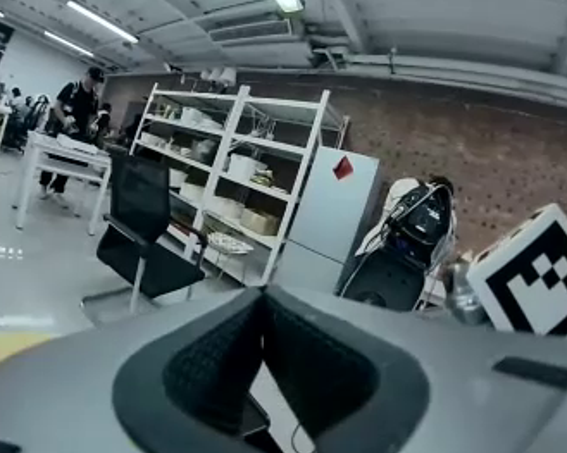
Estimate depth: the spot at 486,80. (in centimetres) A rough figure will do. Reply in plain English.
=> From where the picture was taken, the spot at 486,80 is about 174 centimetres away.
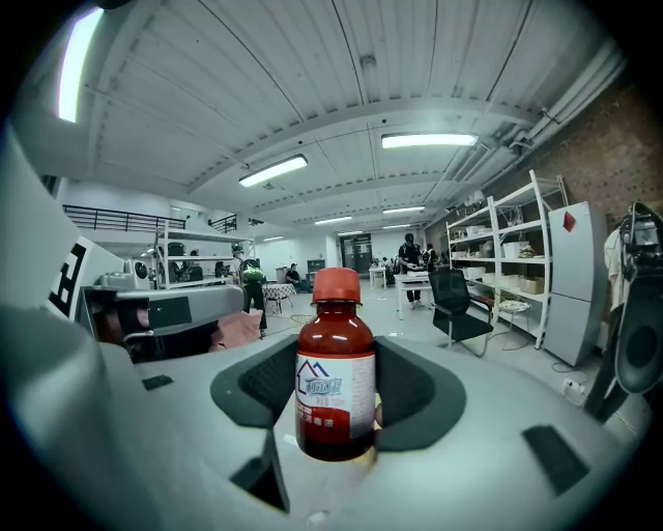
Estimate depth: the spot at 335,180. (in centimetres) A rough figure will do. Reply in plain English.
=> From where the picture was taken, the spot at 335,180 is about 321 centimetres away.
